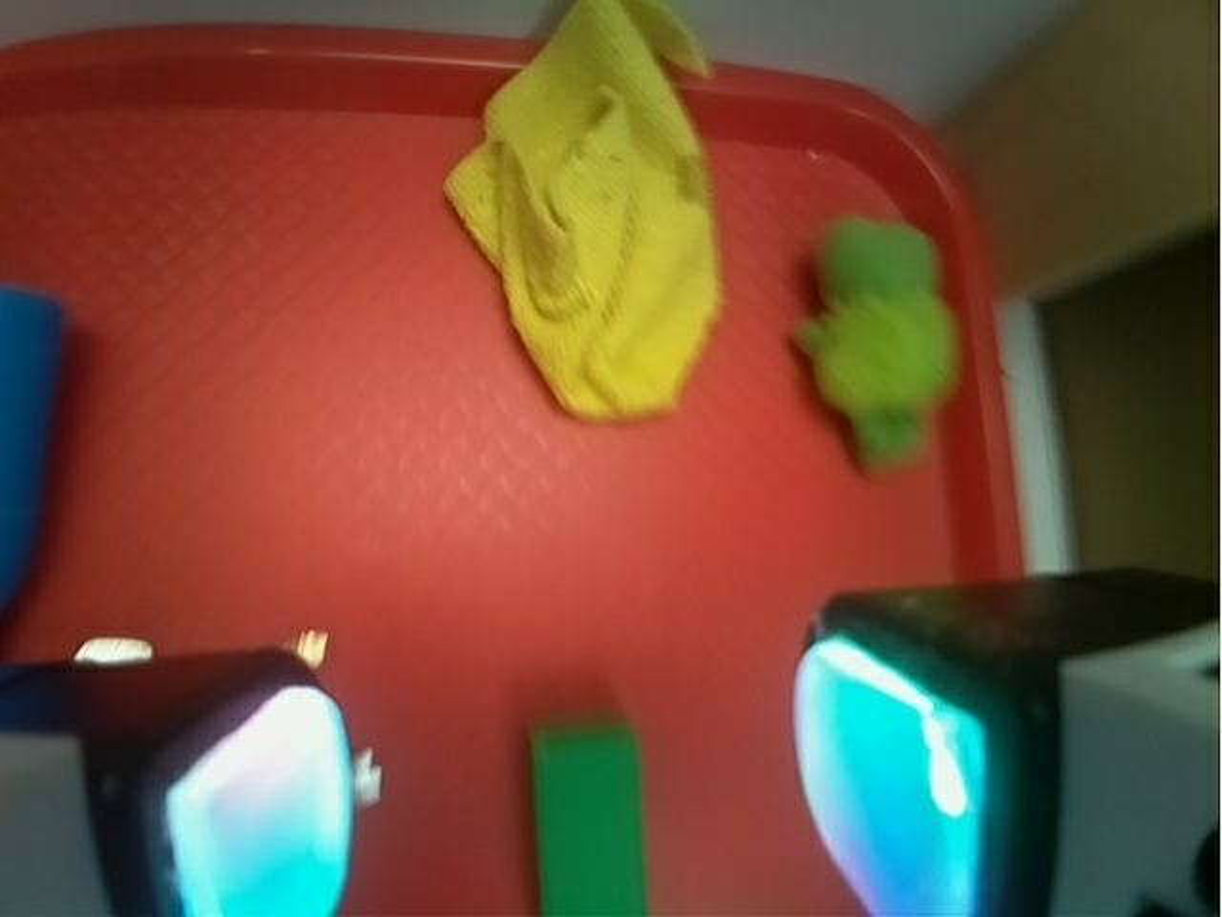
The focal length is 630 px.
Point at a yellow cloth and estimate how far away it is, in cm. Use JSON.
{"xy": [583, 191], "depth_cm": 18.3}
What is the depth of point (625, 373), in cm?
18.9
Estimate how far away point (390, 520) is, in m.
0.18
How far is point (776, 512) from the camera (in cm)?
20.1
